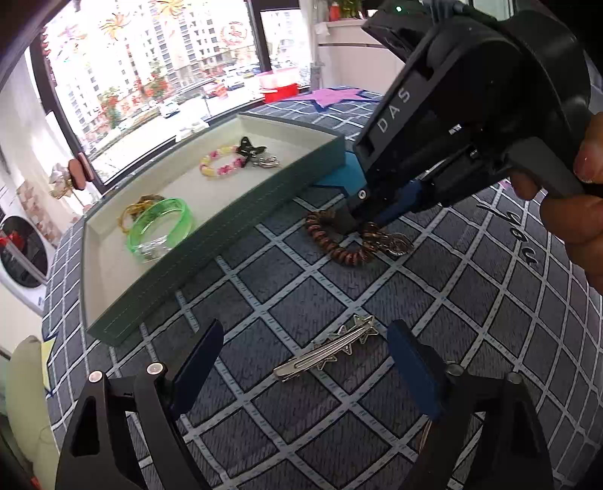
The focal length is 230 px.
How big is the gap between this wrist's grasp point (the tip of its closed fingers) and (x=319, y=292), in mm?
23

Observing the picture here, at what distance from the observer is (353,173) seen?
0.218 meters

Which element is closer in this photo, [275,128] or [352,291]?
[352,291]

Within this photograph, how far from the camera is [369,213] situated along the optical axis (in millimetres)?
132

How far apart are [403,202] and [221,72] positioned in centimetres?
212.3

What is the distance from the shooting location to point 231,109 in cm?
166.1

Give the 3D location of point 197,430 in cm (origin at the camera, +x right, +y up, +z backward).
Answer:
(-6.3, -10.2, -9.9)

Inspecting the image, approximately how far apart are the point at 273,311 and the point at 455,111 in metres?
0.143

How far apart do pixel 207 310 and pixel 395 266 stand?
13.3 cm

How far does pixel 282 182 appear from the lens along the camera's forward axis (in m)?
0.185

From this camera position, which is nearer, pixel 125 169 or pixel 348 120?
pixel 348 120

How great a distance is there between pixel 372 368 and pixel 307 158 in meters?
0.168

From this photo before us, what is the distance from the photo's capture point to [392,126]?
71mm

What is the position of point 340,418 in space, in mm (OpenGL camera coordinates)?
(19, -84, -99)

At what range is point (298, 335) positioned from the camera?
13.2cm

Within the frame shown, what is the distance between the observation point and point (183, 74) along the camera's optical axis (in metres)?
1.233

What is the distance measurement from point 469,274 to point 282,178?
0.163 m

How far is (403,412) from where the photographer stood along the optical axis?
0.312ft

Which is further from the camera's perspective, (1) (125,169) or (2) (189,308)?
(1) (125,169)

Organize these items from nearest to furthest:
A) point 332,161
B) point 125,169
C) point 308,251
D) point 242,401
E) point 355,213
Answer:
point 242,401
point 355,213
point 308,251
point 332,161
point 125,169

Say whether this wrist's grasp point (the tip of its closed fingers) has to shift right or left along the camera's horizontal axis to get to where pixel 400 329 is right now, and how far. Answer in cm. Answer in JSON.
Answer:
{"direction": "right", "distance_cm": 4.3}

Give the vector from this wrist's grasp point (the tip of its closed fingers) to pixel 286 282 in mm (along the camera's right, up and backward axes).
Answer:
(-11, 18, -24)

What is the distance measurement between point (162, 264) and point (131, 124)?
2000 mm

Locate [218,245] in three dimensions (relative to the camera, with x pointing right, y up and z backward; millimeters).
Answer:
(-65, 10, -170)

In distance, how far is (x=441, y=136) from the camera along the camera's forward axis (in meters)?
0.075

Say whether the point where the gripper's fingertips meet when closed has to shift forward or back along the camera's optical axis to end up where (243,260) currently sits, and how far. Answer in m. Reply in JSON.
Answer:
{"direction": "forward", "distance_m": 0.041}

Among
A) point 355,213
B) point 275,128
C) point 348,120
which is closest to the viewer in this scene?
point 355,213
